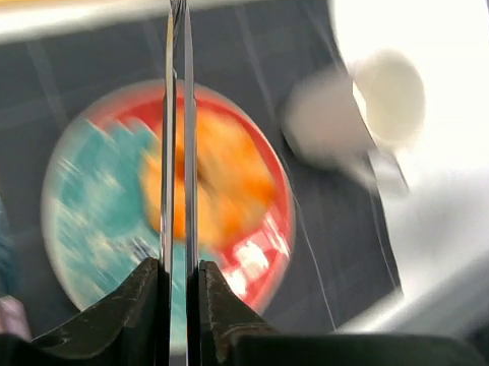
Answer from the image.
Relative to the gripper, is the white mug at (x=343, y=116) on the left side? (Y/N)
N
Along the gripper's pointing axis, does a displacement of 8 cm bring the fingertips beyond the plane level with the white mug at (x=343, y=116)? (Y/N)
N
